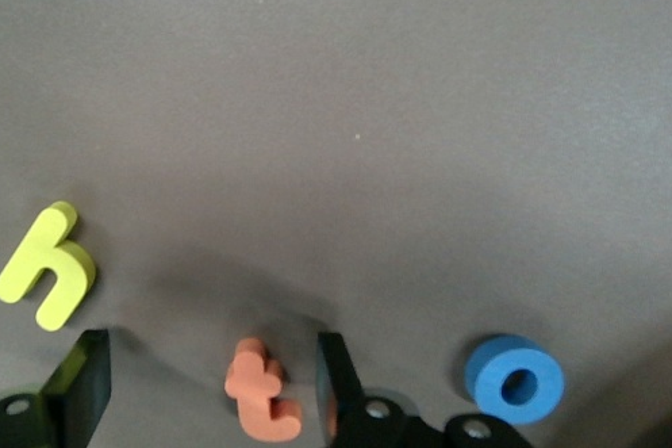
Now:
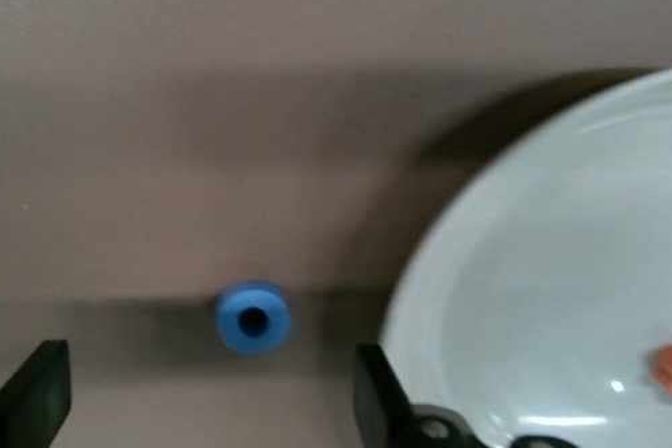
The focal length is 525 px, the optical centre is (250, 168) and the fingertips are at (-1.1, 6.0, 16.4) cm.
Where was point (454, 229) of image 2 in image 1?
out of view
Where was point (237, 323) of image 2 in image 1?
[500, 387]
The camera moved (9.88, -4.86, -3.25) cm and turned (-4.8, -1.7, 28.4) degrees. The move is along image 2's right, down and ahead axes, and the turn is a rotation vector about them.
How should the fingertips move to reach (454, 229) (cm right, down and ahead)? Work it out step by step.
In image 1: out of view, so can't triangulate
Depth by eye ≈ 16.5 cm
Right of the camera = (x - centre x) · depth / focal length = (454 - 250) · 16.5 / 525 = 6.4 cm
Down from the camera = (y - centre y) · depth / focal length = (229 - 168) · 16.5 / 525 = 1.9 cm
From the fingertips = (right, down, depth) - fingertips = (6.4, 1.9, 16.5) - (-1.1, 6.0, 16.4) = (7.5, -4.1, 0.1) cm
Between the fingers? no
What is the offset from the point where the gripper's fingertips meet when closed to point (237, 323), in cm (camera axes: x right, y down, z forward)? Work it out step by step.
In image 1: (500, 387)
Lens distortion: small
Without the rotation = (500, 387) rotated by (4.8, 1.7, -28.4) degrees = (577, 195)
Disparity in x = 577 - 237 = 340 px
Pixels from centre = 577 - 250 = 327 px
Depth = (focal length · move right - pixels from centre · move ahead) / disparity = (525 · 9.88 - 327 · (-3.25)) / 340 = (5187 - (-1062.75)) / 340 = 6249.75 / 340 = 18.4 cm
Right of the camera = (x - centre x) · depth / focal length = (237 - 250) · 18.4 / 525 = -0.5 cm
Down from the camera = (y - centre y) · depth / focal length = (323 - 168) · 18.4 / 525 = 5.4 cm
From the fingertips = (right, down, depth) - fingertips = (-0.5, 5.4, 18.4) - (-1.1, 6.0, 16.4) = (0.6, -0.6, 2.0) cm
Between the fingers? no
